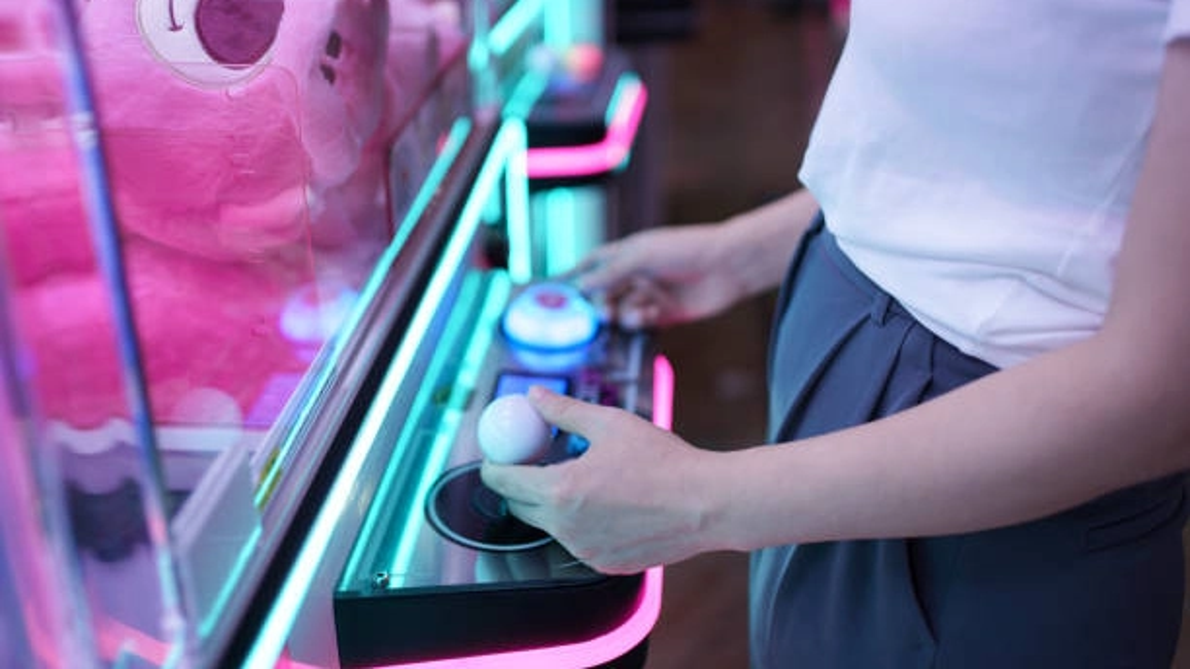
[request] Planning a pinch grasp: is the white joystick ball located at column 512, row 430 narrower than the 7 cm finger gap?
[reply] yes
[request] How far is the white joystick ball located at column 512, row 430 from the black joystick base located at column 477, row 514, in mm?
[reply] 61 mm
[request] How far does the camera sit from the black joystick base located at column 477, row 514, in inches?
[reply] 42.5 in
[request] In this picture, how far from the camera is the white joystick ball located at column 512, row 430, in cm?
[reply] 105.9 cm
